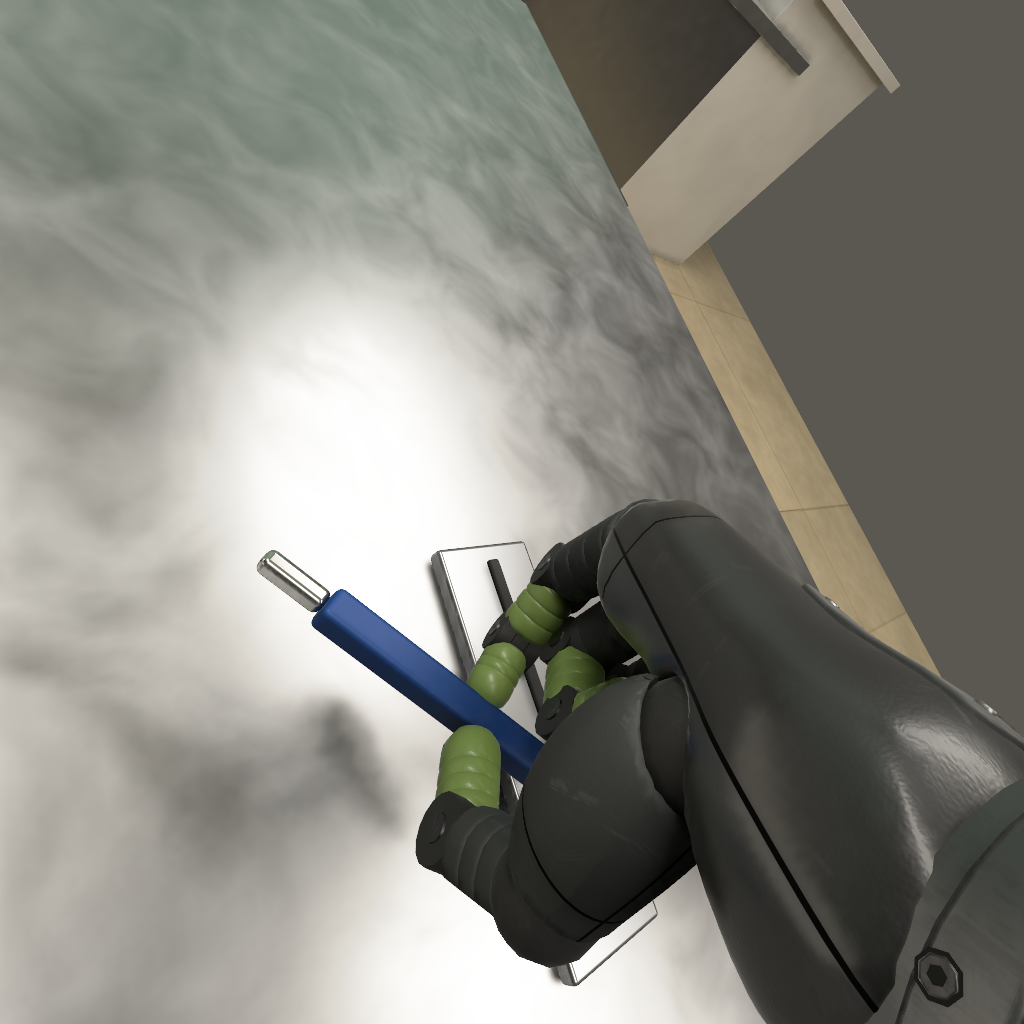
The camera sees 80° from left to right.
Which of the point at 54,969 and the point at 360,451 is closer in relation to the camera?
the point at 54,969

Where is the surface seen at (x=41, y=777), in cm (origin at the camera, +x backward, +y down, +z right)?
(-15.2, 6.6, -11.7)

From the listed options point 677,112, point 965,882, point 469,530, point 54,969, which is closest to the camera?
point 965,882

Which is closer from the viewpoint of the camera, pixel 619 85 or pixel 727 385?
pixel 619 85

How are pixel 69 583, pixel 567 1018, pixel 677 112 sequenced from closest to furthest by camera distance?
pixel 69 583
pixel 567 1018
pixel 677 112

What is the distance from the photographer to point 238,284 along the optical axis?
257 millimetres

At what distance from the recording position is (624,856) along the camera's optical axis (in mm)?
93

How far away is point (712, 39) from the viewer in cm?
209.3

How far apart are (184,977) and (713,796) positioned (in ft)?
0.501

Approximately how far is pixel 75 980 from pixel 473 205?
416mm

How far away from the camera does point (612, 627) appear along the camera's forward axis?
0.536 feet

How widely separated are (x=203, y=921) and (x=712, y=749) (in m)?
0.152

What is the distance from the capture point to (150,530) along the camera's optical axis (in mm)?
193

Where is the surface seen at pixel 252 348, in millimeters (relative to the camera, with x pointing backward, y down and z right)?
(-247, -66, -105)

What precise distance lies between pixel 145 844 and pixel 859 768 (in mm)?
171

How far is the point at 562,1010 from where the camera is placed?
206 millimetres

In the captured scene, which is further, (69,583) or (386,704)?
(386,704)

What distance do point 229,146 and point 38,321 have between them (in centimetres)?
14.4

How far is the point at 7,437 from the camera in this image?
0.180 metres

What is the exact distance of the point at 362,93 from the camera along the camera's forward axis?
382 mm

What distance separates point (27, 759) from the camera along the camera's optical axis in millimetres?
152

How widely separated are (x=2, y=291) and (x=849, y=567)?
3.221 meters

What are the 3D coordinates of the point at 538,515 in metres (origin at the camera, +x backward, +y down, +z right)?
(-0.309, 0.002, 0.013)
